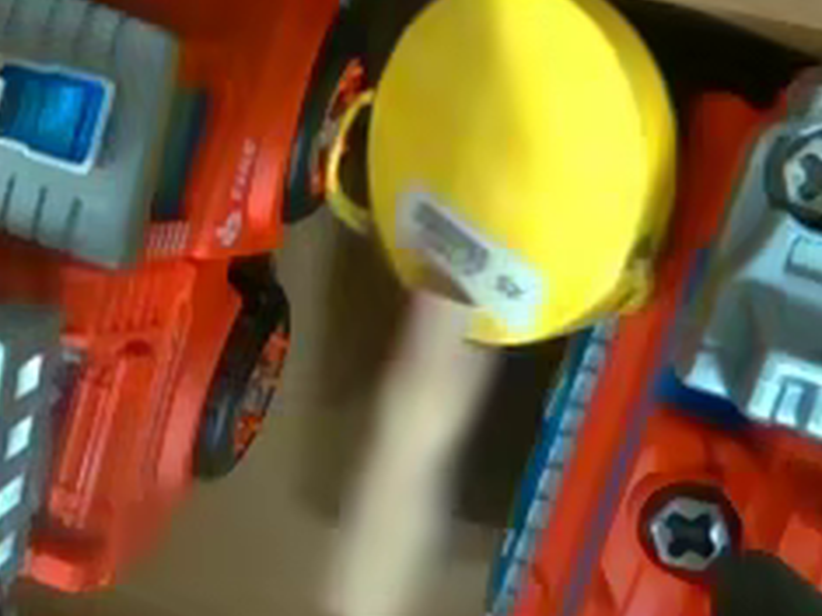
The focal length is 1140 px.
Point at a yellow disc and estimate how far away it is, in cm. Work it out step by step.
Pixel: (522, 117)
Edge pixels: (369, 159), (673, 159)
Size in pixels = 673 − 369 = 304 px
Real size ≈ 4.5 cm
Distance from the camera = focal length × real size ÷ size in pixels = 1140 × 4.5 ÷ 304 = 16.9 cm
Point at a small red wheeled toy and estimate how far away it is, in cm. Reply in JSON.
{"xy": [103, 68], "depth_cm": 12.8}
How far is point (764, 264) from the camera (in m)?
0.126
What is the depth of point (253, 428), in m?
0.187
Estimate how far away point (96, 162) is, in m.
0.128
